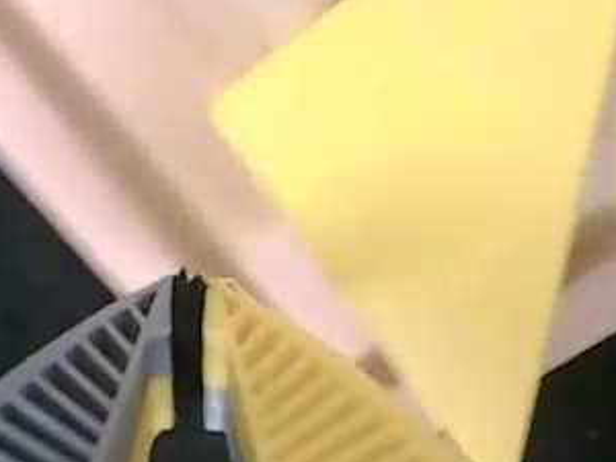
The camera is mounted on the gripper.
**What distance is the yellow triangle at <483, 157> from the camera at? Give it in cm.**
12.8 centimetres

**Give the 3D distance separating pixel <179, 450> and the yellow triangle at <483, 157>. Give it in cm.**
6.7 centimetres

**please estimate depth for pixel <499, 241>
Give it in cm.**
13.3 centimetres

**Please report the distance between the lens and pixel <421, 58>. Give it in cm.**
12.3 centimetres

**Say the depth of pixel <124, 27>. Give it in cm.**
12.1 centimetres

**What's the as-the-crow-flies distance from pixel <50, 21> to pixel <421, 58>? Give it in cm.**
4.9 centimetres

**Say how far pixel <440, 50> is from pixel <499, 241>. Give it in cm.**
2.8 centimetres

